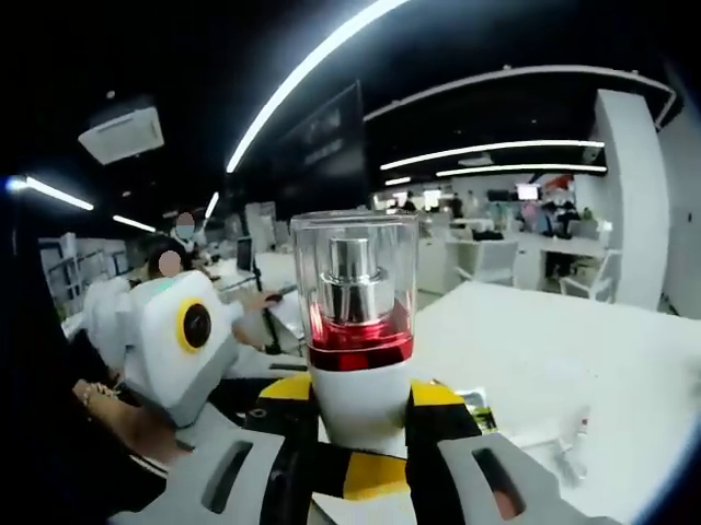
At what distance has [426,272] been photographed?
9.909 ft

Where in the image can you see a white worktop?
[570, 339]

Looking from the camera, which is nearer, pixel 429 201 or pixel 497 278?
pixel 497 278

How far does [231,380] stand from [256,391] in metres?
0.019

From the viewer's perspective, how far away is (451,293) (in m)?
1.084

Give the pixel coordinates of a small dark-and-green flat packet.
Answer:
(473, 407)

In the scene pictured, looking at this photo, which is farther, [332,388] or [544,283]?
[544,283]

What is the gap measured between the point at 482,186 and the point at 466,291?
15.779 feet

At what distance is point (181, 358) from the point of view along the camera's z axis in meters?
0.078

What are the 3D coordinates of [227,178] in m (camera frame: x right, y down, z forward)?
(-2.868, -1.972, 3.969)

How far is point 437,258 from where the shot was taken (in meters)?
2.833

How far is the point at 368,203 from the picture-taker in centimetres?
52.4

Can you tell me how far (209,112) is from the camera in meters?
1.835

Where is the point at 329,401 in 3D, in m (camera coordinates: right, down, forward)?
(-0.013, 0.048, 0.076)

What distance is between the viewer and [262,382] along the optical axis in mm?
130

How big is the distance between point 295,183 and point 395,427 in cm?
83.7

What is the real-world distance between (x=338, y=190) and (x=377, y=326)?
57.2 centimetres

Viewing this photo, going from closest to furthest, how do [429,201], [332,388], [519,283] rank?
[332,388] < [519,283] < [429,201]

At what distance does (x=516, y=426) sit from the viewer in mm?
318
